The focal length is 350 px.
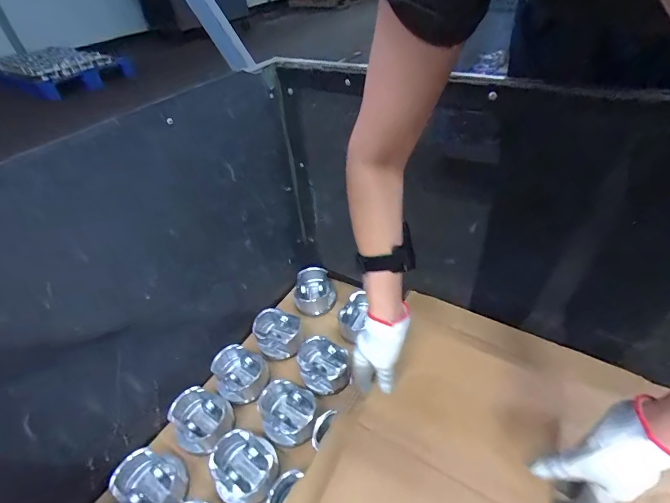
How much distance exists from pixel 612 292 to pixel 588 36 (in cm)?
38.1

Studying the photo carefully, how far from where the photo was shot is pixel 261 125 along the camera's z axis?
1.950 feet

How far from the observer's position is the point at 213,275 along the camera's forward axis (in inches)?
23.82

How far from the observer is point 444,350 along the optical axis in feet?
1.824

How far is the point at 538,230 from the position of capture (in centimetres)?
62.6

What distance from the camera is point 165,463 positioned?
21.11 inches

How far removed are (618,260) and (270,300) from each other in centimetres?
64.8

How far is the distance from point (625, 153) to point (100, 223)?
0.758m

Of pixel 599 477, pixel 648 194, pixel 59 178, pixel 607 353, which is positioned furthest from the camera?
pixel 607 353

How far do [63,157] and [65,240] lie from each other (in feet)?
0.370

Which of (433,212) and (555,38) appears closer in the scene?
(555,38)

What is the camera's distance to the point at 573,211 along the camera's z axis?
0.586 metres

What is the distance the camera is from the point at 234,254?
644 millimetres

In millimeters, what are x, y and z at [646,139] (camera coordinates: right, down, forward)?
(457, -163, 515)

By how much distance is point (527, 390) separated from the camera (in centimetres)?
50.8

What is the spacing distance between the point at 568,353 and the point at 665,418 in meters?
0.282

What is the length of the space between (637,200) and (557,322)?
22.4 centimetres

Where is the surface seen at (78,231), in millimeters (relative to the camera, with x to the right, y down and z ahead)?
(-319, -25, 437)

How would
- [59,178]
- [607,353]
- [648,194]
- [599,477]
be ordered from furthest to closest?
[607,353] → [648,194] → [59,178] → [599,477]

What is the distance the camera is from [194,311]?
1.971 ft

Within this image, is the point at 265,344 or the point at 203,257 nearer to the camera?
the point at 203,257

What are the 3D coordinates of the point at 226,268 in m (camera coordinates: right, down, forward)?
(-0.194, 0.030, 0.629)

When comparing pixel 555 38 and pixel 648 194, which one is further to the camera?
pixel 648 194
